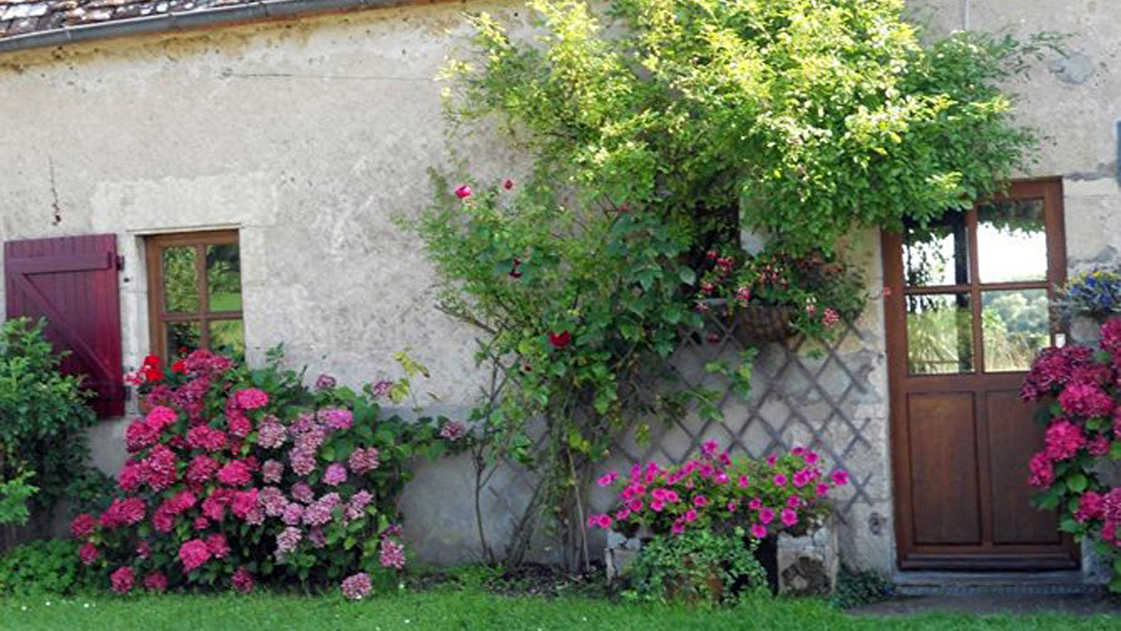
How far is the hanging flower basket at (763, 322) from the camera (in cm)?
656.2
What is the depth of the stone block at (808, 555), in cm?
613.7
